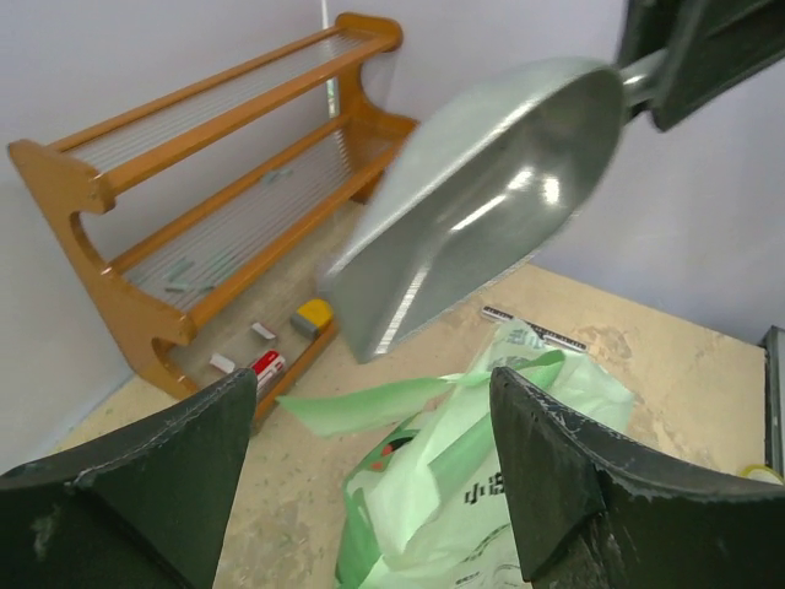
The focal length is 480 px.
Along the direction of approach, how far does the scoop lie ahead of the tips in meters? Answer in JSON. -> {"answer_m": 0.095}
Gripper needs to go left or right to reach the scoop? Answer in JSON. -> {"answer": "right"}
If I wanted my jaws lined up with the bag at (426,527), how far would I slide sideways in meters? Answer in JSON. Count left as positive. -> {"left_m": -0.023}
